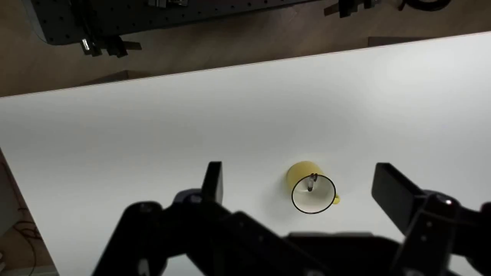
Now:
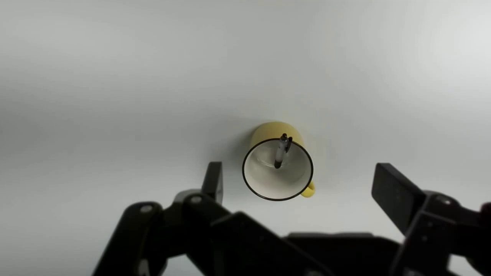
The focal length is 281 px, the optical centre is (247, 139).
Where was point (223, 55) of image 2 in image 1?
[256, 135]
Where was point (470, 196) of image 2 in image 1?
[439, 168]
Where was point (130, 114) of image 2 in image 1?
hidden
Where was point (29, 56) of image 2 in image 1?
[136, 172]
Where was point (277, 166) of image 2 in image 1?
[309, 190]
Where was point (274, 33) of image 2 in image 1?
[283, 113]
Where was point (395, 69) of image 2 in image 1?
[362, 110]
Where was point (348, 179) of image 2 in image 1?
[358, 183]
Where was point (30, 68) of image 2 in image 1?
[138, 179]
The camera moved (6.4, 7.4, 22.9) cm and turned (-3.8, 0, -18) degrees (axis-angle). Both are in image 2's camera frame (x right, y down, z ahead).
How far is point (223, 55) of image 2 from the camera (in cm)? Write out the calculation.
In image 1: (256, 135)
Lens distortion: small
With the camera's turn undone = (256, 135) rotated by (3.8, 0, 18) degrees = (260, 120)
Shift in y = 120 − 55 = 65 px
Pixels from centre = 120 − 139 = -19 px
Depth = (focal length × move down − pixels from centre × move ahead) ÷ shift = (281 × 7.4 − (-19) × 22.9) ÷ 65 = (2079.4 − (-435.1)) ÷ 65 = 2514.5 ÷ 65 = 38.7 cm
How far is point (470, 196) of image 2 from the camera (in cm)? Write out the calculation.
In image 1: (439, 168)
Lens distortion: small
With the camera's turn undone = (439, 168) rotated by (3.8, 0, 18) degrees = (422, 207)
Shift in x = 422 − 470 = -48 px
Pixels from centre = 422 − 247 = 175 px
Depth = (focal length × move right − pixels from centre × move ahead) ÷ shift = (281 × 6.4 − 175 × 22.9) ÷ (-48) = (1798.4 − 4007.5) ÷ (-48) = -2209.1 ÷ (-48) = 46.0 cm
